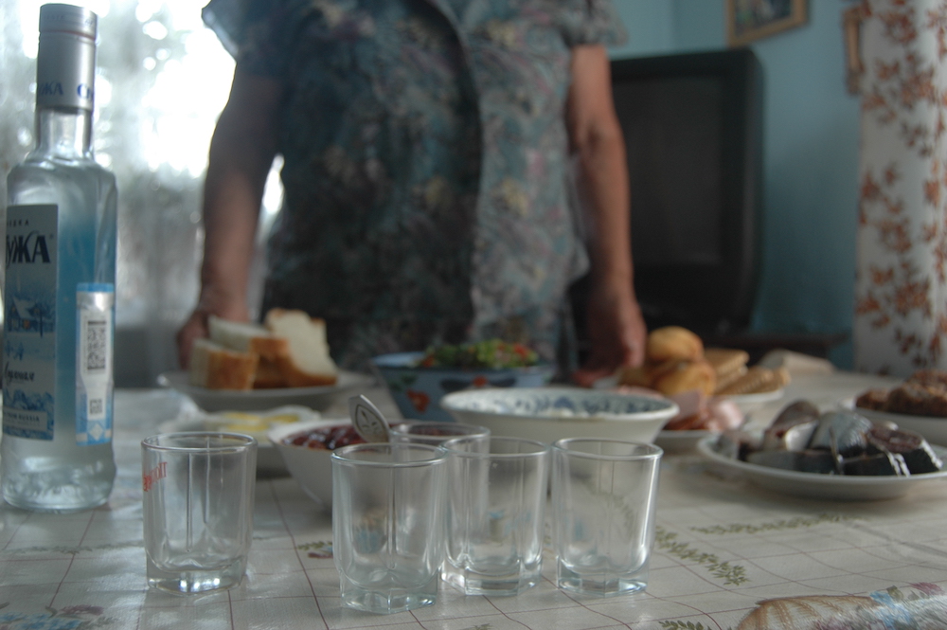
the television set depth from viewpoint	7 ft
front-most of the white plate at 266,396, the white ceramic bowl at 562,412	the white ceramic bowl
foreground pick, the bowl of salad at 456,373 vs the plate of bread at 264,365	the bowl of salad
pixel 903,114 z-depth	5 ft
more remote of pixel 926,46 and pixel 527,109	pixel 926,46
